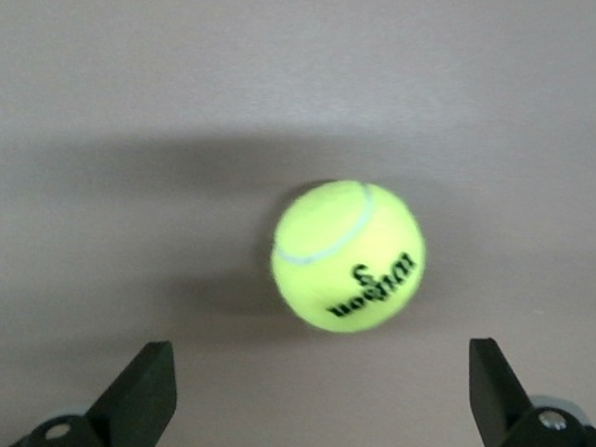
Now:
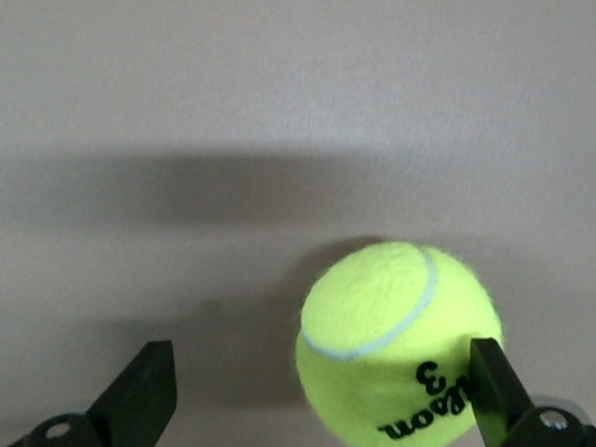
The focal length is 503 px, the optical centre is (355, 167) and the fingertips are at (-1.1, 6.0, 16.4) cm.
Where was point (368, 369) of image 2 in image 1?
[320, 270]
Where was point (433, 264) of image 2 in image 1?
[371, 197]
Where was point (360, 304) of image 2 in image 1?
[315, 225]
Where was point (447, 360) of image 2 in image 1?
[376, 265]
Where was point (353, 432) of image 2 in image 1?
[311, 312]
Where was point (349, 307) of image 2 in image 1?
[306, 227]
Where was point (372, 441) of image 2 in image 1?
[324, 319]
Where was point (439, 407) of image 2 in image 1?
[369, 295]
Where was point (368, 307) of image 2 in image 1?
[320, 227]
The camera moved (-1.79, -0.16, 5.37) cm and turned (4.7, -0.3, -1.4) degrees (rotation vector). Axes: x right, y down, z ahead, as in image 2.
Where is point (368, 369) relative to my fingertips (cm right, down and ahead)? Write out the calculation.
In image 1: (320, 270)
Lens distortion: small
Corrected for the turn = (320, 270) rotated by (-4.7, 0.3, 1.4) degrees = (319, 313)
Shift in y = 313 − 369 = -56 px
Pixels from centre = 313 − 167 = 146 px
Depth = (focal length × move down − pixels from centre × move ahead) / shift = (503 × (-0.16) − 146 × 5.37) / (-56) = (-80.48 − 784.02) / (-56) = -864.5 / (-56) = 15.4 cm
Right of the camera = (x − centre x) × depth / focal length = (368 − 355) × 15.4 / 503 = 0.4 cm
Down from the camera = (y − centre y) × depth / focal length = (369 − 167) × 15.4 / 503 = 6.2 cm
From the fingertips = (right, down, depth) − fingertips = (0.4, 6.2, 15.4) − (-1.1, 6.0, 16.4) = (1.5, 0.2, -1.0) cm
Would the fingertips close on that exact spot? yes
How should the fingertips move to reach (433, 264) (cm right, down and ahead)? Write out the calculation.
In image 1: (371, 197)
Lens distortion: small
Corrected for the turn = (371, 197) rotated by (-4.7, 0.3, 1.4) degrees = (373, 239)
Shift in x = 373 − 433 = -60 px
Pixels from centre = 373 − 355 = 18 px
Depth = (focal length × move right − pixels from centre × move ahead) / shift = (503 × (-1.79) − 18 × 5.37) / (-60) = (-900.37 − 96.66) / (-60) = -997.03 / (-60) = 16.6 cm
Right of the camera = (x − centre x) × depth / focal length = (433 − 355) × 16.6 / 503 = 2.6 cm
Down from the camera = (y − centre y) × depth / focal length = (264 − 167) × 16.6 / 503 = 3.2 cm
From the fingertips = (right, down, depth) − fingertips = (2.6, 3.2, 16.6) − (-1.1, 6.0, 16.4) = (3.7, -2.8, 0.2) cm
Would the fingertips close on that exact spot? no
